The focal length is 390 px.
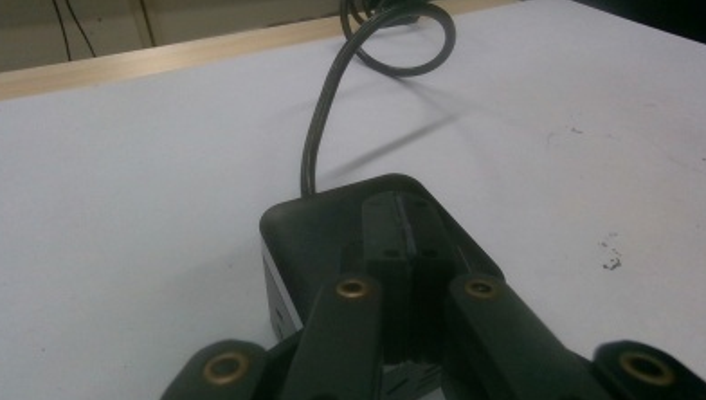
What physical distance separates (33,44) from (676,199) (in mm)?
1446

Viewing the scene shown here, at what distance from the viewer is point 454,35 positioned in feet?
0.830

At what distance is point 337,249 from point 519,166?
0.185m

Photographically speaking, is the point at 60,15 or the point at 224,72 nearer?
the point at 224,72

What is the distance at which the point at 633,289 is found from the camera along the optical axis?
0.186m

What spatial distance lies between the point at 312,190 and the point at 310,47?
0.221m

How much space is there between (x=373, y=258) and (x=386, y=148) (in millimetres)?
182

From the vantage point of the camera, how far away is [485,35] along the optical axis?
418 millimetres

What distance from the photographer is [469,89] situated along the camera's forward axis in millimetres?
325

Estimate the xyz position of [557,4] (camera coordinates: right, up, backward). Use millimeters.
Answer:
(276, 264, -522)

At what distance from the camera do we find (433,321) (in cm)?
8.0

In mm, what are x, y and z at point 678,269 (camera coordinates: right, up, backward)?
(168, -36, -198)

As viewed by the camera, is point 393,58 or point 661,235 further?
point 393,58

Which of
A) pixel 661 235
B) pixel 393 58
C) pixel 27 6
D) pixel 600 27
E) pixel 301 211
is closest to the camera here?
pixel 301 211

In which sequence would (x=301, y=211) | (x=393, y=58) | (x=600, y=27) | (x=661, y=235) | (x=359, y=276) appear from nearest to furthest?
(x=359, y=276) → (x=301, y=211) → (x=661, y=235) → (x=393, y=58) → (x=600, y=27)

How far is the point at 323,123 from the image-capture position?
19.9cm

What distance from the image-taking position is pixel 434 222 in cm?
9.2

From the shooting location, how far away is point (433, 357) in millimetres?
81

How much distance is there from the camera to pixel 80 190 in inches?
8.23

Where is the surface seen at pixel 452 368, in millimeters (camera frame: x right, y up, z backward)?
(19, -31, -72)

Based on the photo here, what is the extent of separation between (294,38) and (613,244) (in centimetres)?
34.4

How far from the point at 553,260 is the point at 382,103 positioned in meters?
0.164

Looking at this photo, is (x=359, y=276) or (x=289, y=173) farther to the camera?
(x=289, y=173)
